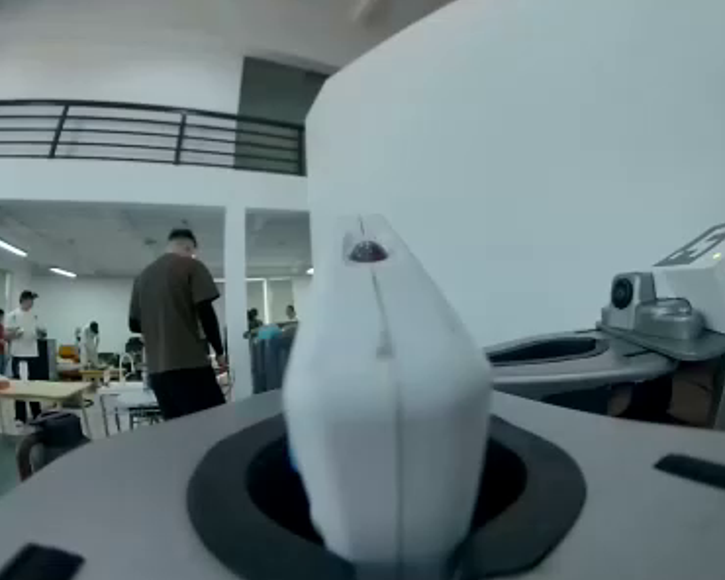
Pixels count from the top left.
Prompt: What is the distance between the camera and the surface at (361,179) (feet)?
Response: 7.4

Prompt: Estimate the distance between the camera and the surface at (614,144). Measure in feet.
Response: 2.5

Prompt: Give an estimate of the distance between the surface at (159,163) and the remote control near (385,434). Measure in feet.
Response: 12.4

